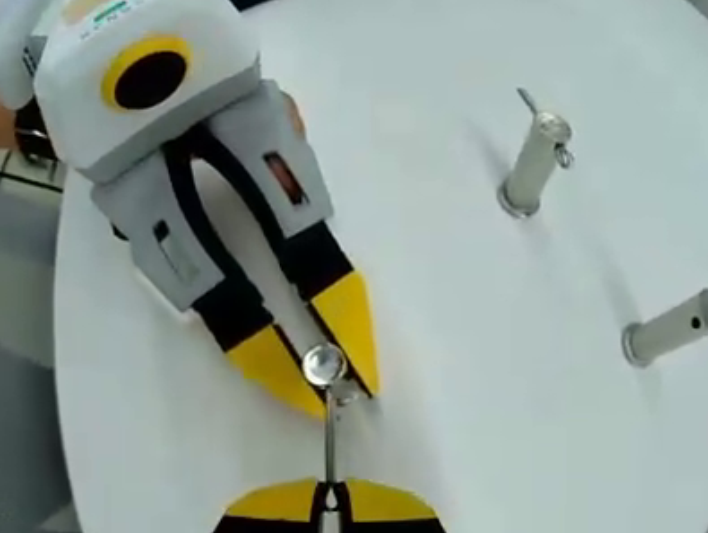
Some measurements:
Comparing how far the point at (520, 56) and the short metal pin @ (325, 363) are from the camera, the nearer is the short metal pin @ (325, 363).
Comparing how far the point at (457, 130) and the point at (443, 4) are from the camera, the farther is the point at (443, 4).
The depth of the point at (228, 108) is 13 centimeters.
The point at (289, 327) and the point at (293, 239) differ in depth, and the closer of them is the point at (293, 239).
